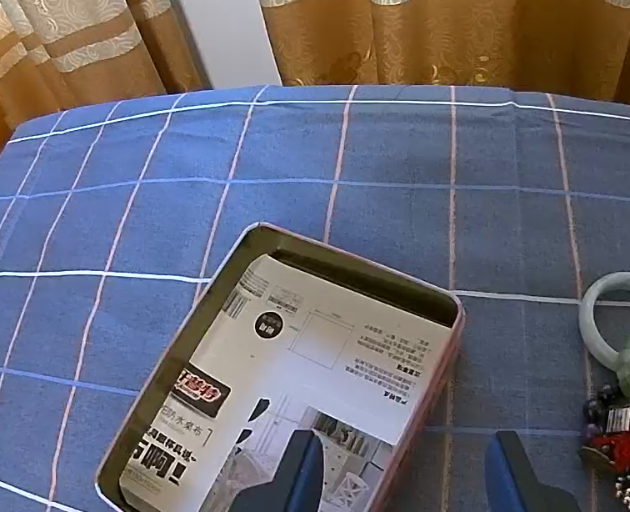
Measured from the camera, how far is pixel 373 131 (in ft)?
1.360

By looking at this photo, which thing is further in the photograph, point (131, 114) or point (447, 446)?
point (131, 114)

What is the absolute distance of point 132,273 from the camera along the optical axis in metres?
0.389

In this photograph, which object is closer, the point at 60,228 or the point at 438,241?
the point at 438,241

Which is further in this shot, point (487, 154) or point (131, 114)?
point (131, 114)

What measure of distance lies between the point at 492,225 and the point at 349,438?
17.9cm

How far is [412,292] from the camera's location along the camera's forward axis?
0.975ft

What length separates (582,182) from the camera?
354 mm

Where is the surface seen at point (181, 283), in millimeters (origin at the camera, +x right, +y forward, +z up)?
(-100, 374, -19)

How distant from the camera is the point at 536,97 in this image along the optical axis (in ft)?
1.342

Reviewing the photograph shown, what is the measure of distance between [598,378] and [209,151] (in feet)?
1.176

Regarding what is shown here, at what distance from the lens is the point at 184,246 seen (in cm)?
39.2

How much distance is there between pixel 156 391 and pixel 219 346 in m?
0.055

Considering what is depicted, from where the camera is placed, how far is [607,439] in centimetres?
24.1

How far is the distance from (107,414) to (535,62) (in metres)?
0.776

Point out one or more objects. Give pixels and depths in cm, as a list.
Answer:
- box [279, 405]: 30.9 cm

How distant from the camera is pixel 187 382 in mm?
321

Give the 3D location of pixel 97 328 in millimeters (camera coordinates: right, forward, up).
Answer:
(-169, 369, -51)
